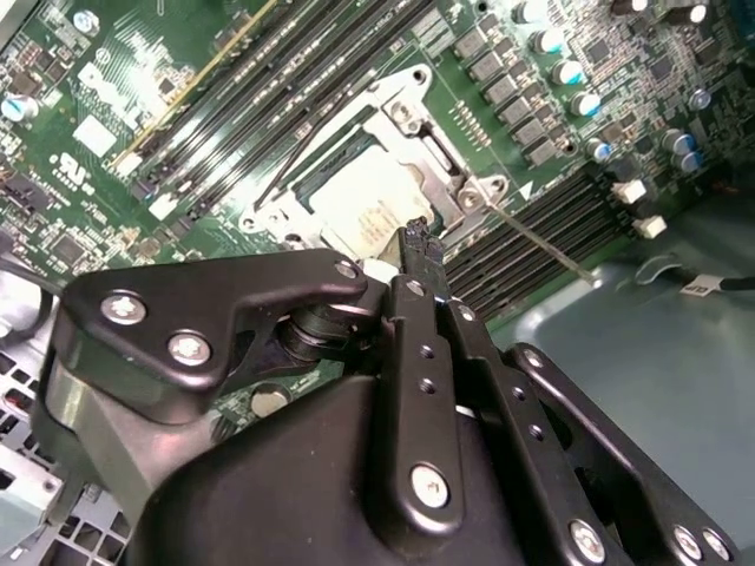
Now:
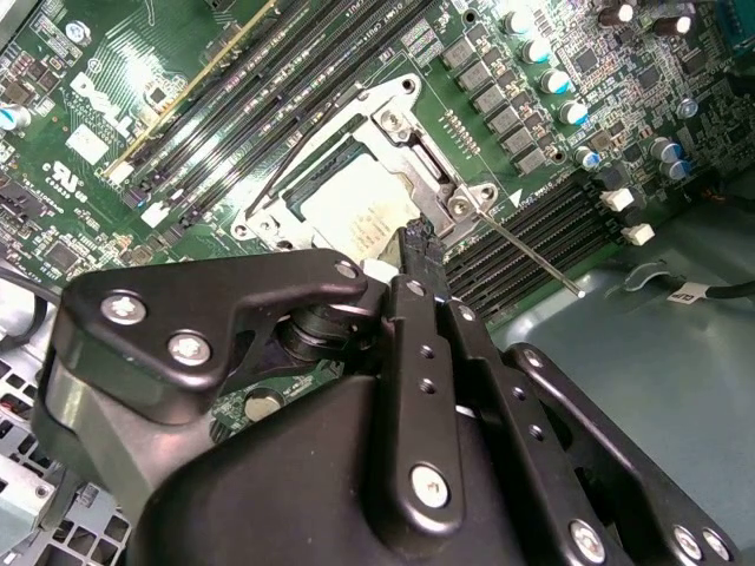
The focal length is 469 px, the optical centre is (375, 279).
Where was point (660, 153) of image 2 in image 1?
[672, 145]
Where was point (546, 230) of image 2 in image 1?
[557, 223]
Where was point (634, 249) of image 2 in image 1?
[645, 242]
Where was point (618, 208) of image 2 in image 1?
[630, 200]
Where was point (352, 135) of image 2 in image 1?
[362, 126]
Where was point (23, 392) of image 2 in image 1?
[28, 387]
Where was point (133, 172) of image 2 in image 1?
[141, 164]
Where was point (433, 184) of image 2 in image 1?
[443, 176]
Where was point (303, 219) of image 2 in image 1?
[312, 212]
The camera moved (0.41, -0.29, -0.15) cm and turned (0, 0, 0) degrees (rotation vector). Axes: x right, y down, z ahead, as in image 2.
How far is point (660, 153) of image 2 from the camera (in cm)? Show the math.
In image 1: (672, 145)
Lens distortion: small
Without the rotation = (672, 145) rotated by (0, 0, 0) degrees = (672, 145)
Disparity in x = 672 - 660 = 12 px
Pixels from centre = 672 - 375 = 297 px
Depth = (focal length * move right - pixels from centre * move ahead) / disparity = (469 * 0.41 - 297 * (-0.15)) / 12 = (192.29 - (-44.55)) / 12 = 236.84 / 12 = 19.7 cm
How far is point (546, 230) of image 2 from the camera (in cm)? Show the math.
In image 1: (557, 223)
Lens distortion: small
Without the rotation = (557, 223) rotated by (0, 0, 0) degrees = (557, 223)
Disparity in x = 557 - 546 = 11 px
Pixels from centre = 557 - 375 = 182 px
Depth = (focal length * move right - pixels from centre * move ahead) / disparity = (469 * 0.41 - 182 * (-0.15)) / 11 = (192.29 - (-27.3)) / 11 = 219.59 / 11 = 20.0 cm
